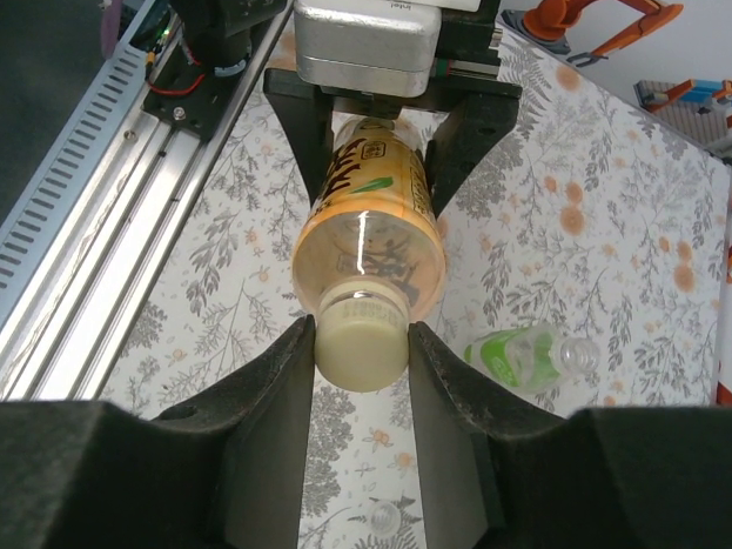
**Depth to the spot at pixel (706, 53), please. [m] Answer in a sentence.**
From where the picture was taken, the spot at pixel (706, 53) is about 0.651 meters away.

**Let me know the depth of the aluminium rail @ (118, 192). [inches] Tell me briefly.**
The depth of the aluminium rail @ (118, 192) is 17.1 inches.

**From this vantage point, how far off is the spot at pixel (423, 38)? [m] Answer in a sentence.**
From where the picture was taken, the spot at pixel (423, 38) is about 0.132 meters away.

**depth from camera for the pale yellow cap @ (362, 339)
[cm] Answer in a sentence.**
In this image, the depth of the pale yellow cap @ (362, 339) is roughly 14.0 centimeters.

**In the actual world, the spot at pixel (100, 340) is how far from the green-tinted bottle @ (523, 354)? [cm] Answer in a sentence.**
Measured in 3D, the distance from the spot at pixel (100, 340) to the green-tinted bottle @ (523, 354) is 37.4 centimeters.

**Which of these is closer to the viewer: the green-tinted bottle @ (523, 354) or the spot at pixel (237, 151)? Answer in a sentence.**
Comparing the green-tinted bottle @ (523, 354) with the spot at pixel (237, 151), the nearer to the camera is the green-tinted bottle @ (523, 354).

